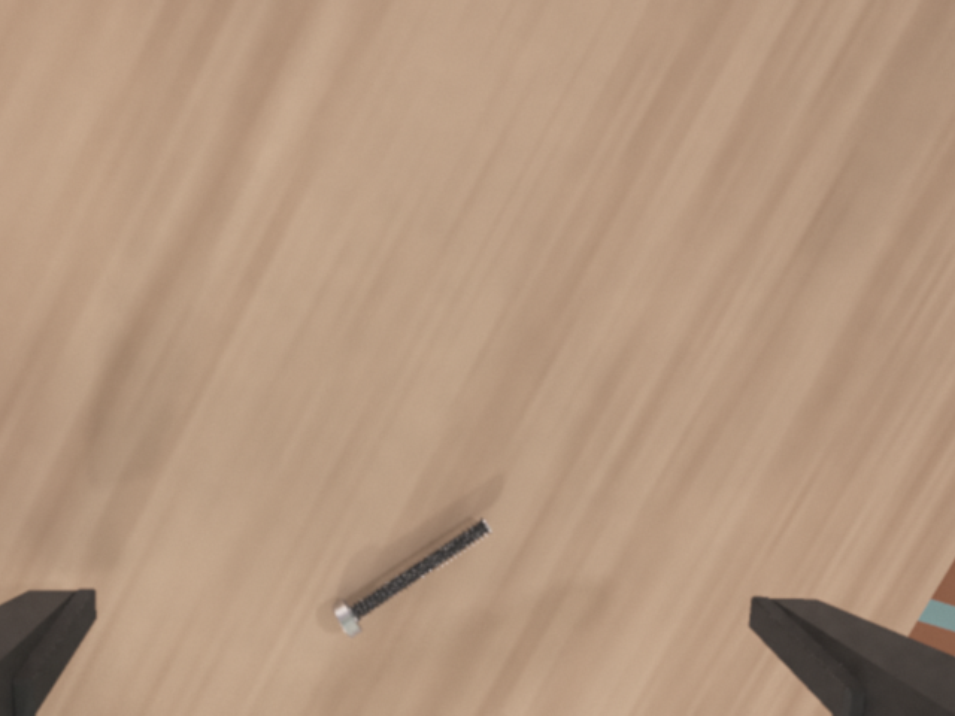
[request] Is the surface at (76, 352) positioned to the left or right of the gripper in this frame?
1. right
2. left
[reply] 2
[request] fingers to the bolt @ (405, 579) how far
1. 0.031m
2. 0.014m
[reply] 2
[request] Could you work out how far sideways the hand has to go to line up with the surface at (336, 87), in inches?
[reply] left: 0.5in
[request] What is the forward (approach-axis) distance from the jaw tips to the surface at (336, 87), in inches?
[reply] 0.5in
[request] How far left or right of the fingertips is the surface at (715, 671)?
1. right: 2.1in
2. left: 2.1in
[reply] 1
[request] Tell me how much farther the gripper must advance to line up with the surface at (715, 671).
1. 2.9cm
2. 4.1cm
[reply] 1
